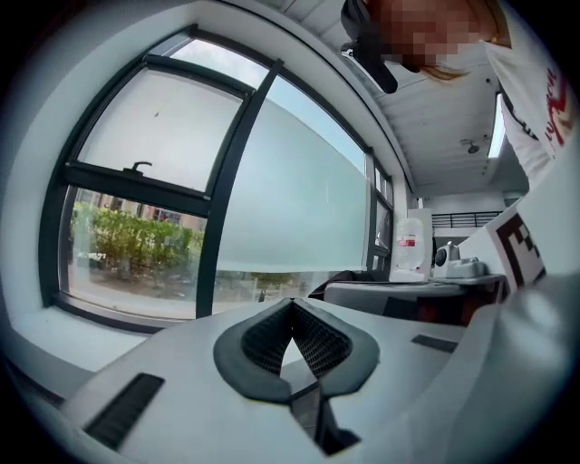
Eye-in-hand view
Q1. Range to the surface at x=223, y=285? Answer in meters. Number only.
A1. 0.662

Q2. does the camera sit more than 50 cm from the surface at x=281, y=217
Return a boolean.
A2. True

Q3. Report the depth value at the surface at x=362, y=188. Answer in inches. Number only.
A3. 60.1

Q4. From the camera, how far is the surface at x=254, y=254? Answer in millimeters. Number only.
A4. 762

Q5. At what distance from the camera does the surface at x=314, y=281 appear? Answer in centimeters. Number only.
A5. 106.7

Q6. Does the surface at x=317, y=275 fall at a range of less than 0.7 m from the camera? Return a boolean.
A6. False

